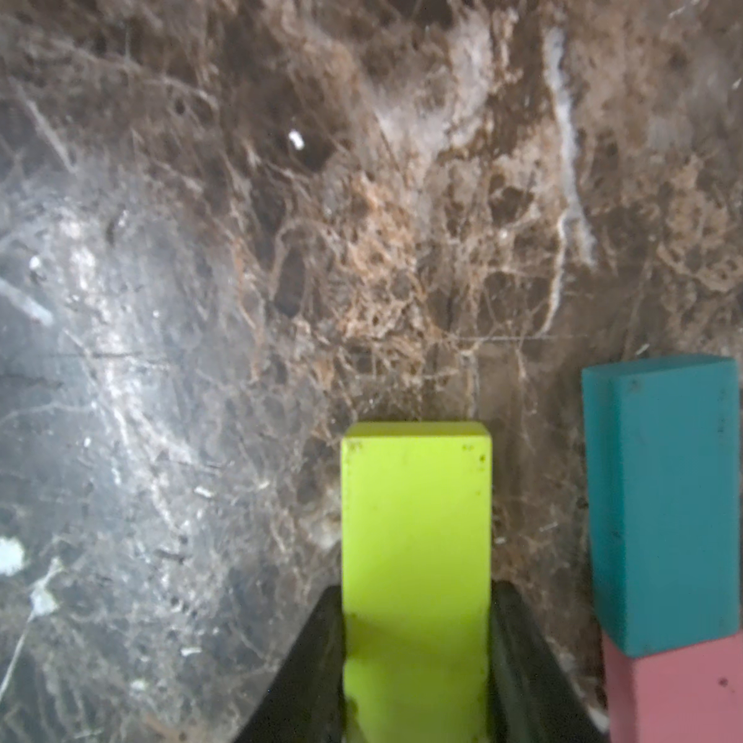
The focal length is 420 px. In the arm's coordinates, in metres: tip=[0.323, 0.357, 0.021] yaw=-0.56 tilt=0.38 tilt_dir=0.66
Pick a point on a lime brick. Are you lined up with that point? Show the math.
Lime brick: pixel (415, 508)
Where the gripper would land: (421, 606)
Gap right in the image ≈ -0.003 m
Gap up in the image ≈ 0.026 m
Image right, in the arm's axes = (cos(yaw), sin(yaw)) = (cos(-0.56), sin(-0.56)) = (0.847, -0.531)
Image up, in the arm's axes = (-sin(yaw), cos(yaw)) = (0.531, 0.847)
Move = gap right × image right + gap up × image up = -0.003 × (0.847, -0.531) + 0.026 × (0.531, 0.847) = (0.011, 0.024) m
Target = tip + move = (0.323, 0.357) + (0.011, 0.024) = (0.334, 0.381) m
Length of the move = √(0.011² + 0.024²) = 0.026 m
Lined up (within 0.02 m)? 0.026 ≥ 0.02, so no
